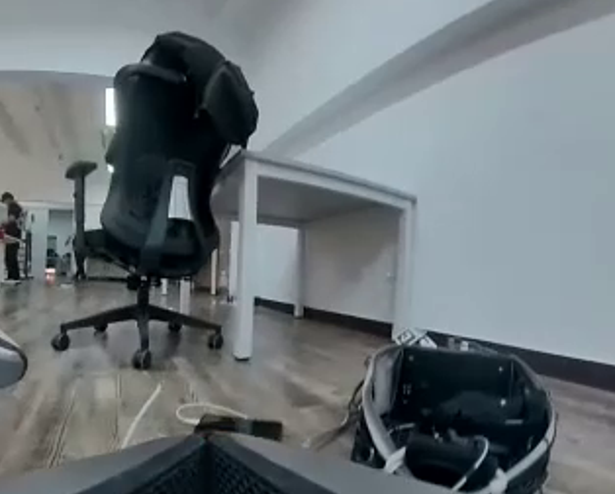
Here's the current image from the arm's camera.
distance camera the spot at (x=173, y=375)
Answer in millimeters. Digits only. 759
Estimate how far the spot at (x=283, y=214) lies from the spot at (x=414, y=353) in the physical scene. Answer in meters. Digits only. 1.481
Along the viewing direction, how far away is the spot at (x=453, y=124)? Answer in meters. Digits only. 1.480
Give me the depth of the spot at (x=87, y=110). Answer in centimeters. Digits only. 435.7
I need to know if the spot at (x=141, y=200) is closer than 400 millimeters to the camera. no
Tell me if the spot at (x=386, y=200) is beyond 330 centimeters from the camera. no
